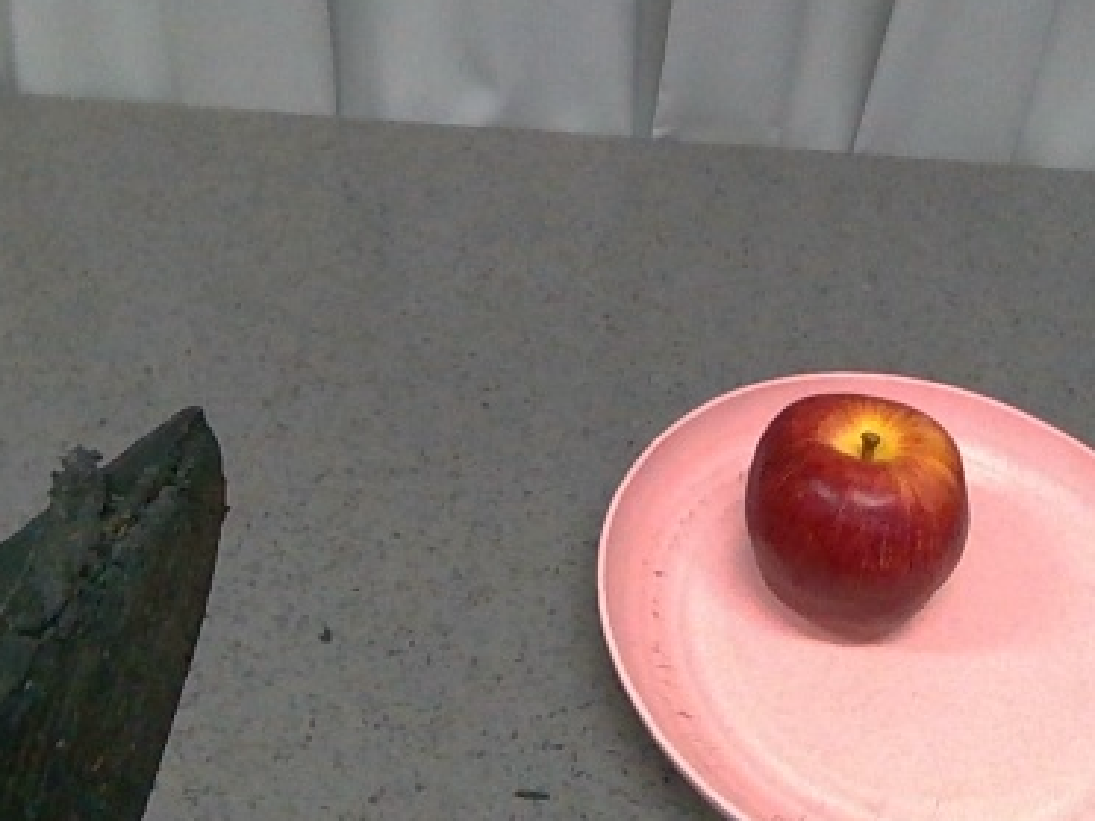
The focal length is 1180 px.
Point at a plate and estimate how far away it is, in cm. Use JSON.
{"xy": [1037, 751], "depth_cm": 38.9}
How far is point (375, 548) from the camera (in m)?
0.46
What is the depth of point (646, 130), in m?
0.75
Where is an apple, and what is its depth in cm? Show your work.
Location: (852, 484)
Endpoints: (817, 623), (892, 400)
Apparent size = √((892 − 817)² + (623 − 400)²) = 235 px
True size ≈ 8.3 cm
Distance from the camera = focal length × true size ÷ apparent size = 1180 × 8.3 ÷ 235 = 41.7 cm
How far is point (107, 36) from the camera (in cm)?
74.1
